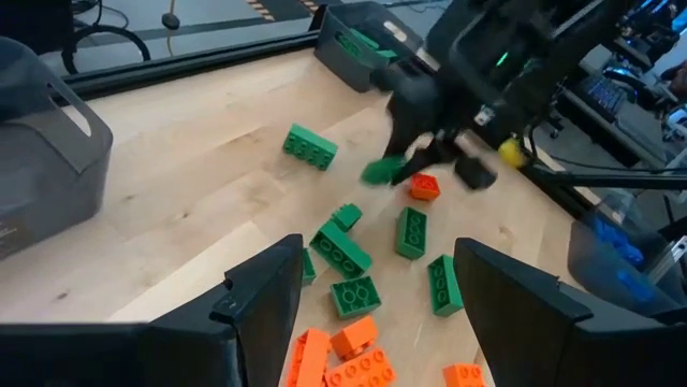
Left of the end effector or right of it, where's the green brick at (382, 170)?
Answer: Easy: right.
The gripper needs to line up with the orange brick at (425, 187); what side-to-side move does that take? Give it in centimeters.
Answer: 10.2 cm to the right to line up with the orange brick at (425, 187).
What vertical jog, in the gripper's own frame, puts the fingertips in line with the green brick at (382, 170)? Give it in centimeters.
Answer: The up/down offset of the green brick at (382, 170) from the tool axis, in the gripper's own frame, is 5.8 cm down.
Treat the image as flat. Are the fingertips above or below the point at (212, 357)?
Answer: The fingertips appear above the point at (212, 357) in the image.
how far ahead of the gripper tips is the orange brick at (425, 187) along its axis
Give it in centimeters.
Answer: I'd say 38.0 cm.
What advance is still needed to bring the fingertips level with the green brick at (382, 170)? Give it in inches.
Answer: The green brick at (382, 170) is 12.2 in ahead.
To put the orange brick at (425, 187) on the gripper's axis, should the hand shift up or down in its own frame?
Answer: For pointing at the orange brick at (425, 187), the required vertical shift in the gripper's frame is down.
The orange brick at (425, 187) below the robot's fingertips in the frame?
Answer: No.
